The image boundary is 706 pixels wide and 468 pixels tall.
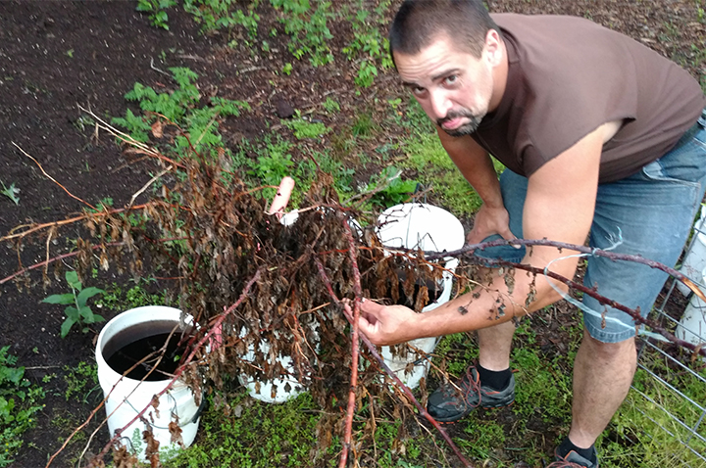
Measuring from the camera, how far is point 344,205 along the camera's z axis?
218 cm

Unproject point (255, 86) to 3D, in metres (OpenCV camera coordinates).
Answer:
(-0.78, -1.17, 4.54)

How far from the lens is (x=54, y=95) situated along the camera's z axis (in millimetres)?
3879

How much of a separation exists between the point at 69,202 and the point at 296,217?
1.95m

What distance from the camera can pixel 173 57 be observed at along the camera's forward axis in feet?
15.0

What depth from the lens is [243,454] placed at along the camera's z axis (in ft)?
8.12

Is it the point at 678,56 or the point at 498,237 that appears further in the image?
the point at 678,56

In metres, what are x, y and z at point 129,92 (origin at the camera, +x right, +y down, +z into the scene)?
(-1.59, -1.01, 4.07)

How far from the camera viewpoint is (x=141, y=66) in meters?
4.37

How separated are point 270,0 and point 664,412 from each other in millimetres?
4629

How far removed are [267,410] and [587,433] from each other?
1413 mm

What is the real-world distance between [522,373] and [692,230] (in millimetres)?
1652

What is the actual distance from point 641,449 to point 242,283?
198 cm

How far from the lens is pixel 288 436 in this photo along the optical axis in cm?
255

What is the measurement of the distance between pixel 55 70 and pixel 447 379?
3723mm

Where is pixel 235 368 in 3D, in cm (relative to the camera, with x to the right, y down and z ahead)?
(-41, 47, 198)

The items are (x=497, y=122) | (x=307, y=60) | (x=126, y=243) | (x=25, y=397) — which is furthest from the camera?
(x=307, y=60)

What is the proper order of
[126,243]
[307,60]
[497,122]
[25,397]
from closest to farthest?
[126,243]
[497,122]
[25,397]
[307,60]

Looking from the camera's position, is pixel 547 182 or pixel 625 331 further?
pixel 625 331

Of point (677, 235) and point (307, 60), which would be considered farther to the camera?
point (307, 60)

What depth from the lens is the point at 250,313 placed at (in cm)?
174

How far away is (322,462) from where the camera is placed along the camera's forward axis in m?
2.46

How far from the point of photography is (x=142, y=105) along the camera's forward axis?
3.93 metres
